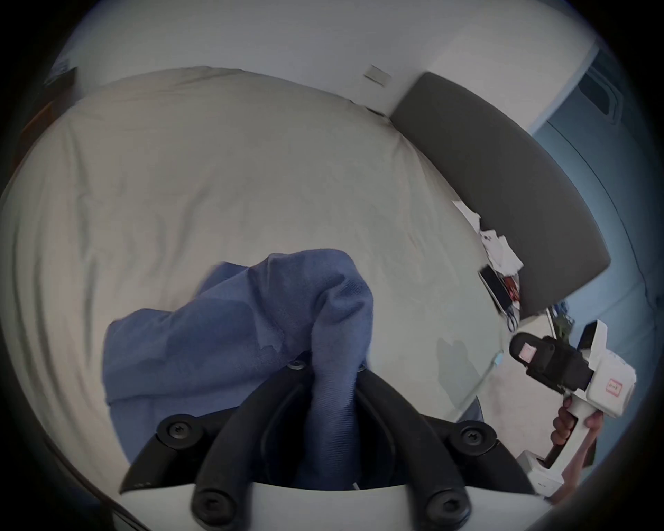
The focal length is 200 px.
Measured in 3D, the distance from the spot at pixel 290,210 to the bed at 215,161 is 0.151 m.
Along the viewing axis, the spot at pixel 177,152 lies beyond the spot at pixel 226,348 by 0.080 m.
Measured from the camera, the bed at 215,161 is 0.239 m away.
Of the spot at pixel 369,168 and the spot at pixel 195,185, the one in front from the camera's view is the spot at pixel 195,185.
Measured point to point, the spot at pixel 453,239 and the spot at pixel 177,152 are 0.656 m apart.
In this image, the depth of the spot at pixel 453,239 is roughly 0.485 m.
